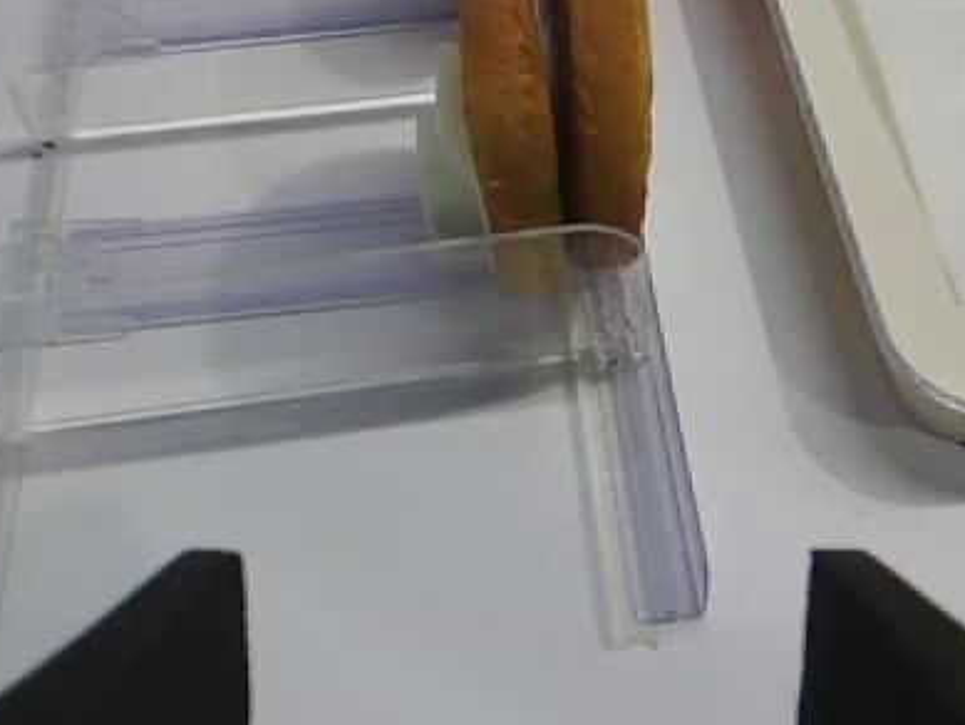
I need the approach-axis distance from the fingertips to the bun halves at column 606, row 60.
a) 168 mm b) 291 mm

a

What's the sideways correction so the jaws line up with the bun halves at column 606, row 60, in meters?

right 0.019 m

